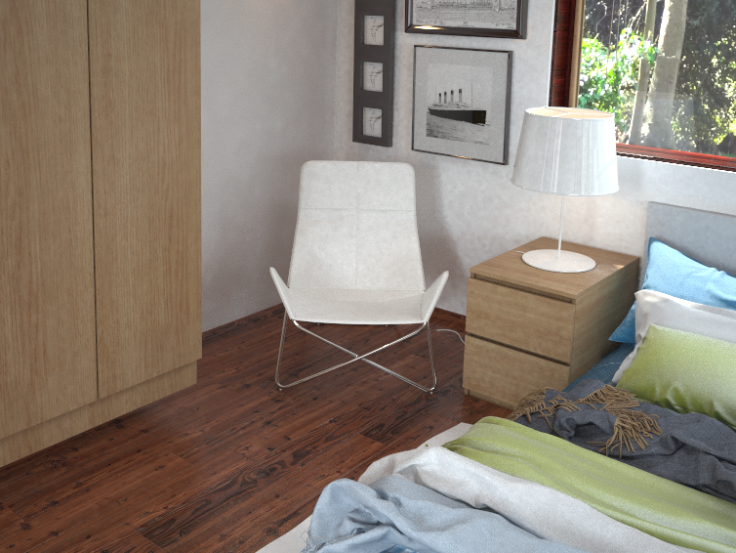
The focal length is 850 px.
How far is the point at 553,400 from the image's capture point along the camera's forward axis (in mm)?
2646

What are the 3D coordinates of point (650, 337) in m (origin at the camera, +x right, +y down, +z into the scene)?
(0.90, 0.19, 2.82)

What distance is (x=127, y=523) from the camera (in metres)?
2.58

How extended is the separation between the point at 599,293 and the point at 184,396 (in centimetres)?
161

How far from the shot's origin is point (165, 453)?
2943 millimetres

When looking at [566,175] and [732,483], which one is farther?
[566,175]

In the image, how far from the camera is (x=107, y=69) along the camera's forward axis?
2.50 m

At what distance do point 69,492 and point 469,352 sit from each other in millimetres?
1506

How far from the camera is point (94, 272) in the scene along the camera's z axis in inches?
105

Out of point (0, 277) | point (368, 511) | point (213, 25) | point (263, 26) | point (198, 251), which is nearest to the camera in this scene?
point (368, 511)

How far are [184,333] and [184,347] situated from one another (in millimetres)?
50

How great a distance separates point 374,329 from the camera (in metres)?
4.04

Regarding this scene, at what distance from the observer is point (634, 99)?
350cm

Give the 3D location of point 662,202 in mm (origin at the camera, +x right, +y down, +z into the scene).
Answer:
(1160, -294, 3401)

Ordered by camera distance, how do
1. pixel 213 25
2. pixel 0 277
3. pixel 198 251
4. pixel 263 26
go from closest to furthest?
pixel 0 277, pixel 198 251, pixel 213 25, pixel 263 26

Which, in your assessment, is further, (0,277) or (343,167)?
(343,167)

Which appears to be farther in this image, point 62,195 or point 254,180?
point 254,180

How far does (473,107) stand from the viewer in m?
3.77

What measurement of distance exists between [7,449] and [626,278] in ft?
7.51

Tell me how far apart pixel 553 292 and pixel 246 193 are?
5.10 ft

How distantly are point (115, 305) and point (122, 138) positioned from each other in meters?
0.54

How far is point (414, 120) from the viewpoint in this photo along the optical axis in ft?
13.1

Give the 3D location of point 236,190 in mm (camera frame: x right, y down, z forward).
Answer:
(-604, -395, 3887)
